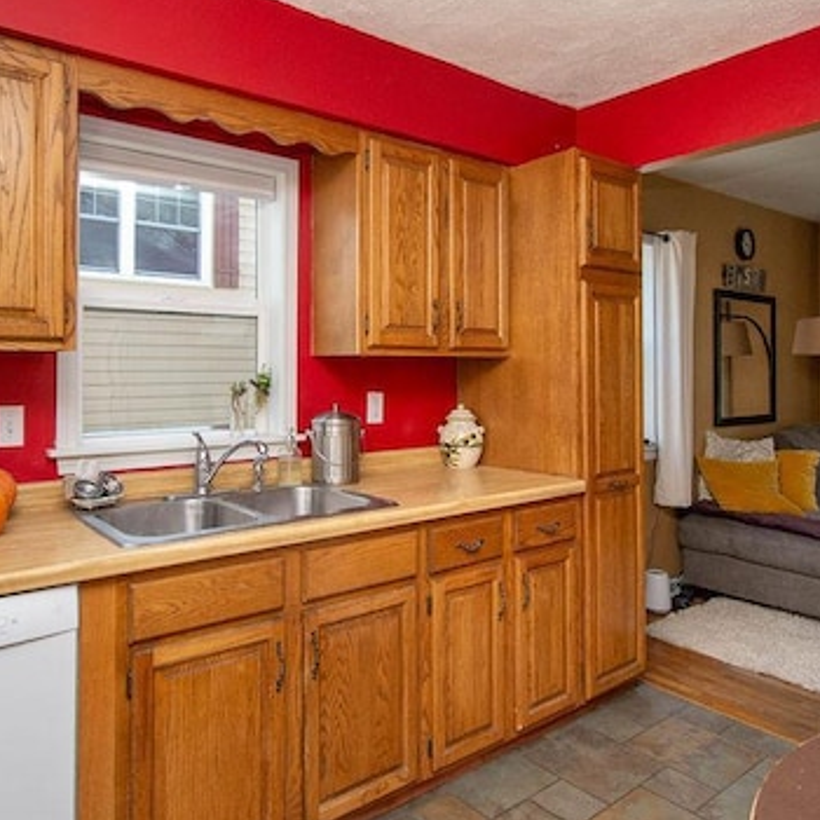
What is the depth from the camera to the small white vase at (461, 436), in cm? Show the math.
Opposite edges: (460, 403), (460, 469)
Actual span parallel to the image plane ≈ 27.8 cm
Span in the image = 469 - 403 = 66 px
Focal length ≈ 700 px
Distance = focal length × actual span / span in the image = 700 × 27.8 / 66 = 294.8 cm
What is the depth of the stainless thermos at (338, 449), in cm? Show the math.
Opposite edges: (335, 403), (335, 486)
Actual span parallel to the image plane ≈ 30.1 cm
Span in the image = 486 - 403 = 83 px
Distance = focal length × actual span / span in the image = 700 × 30.1 / 83 = 253.9 cm
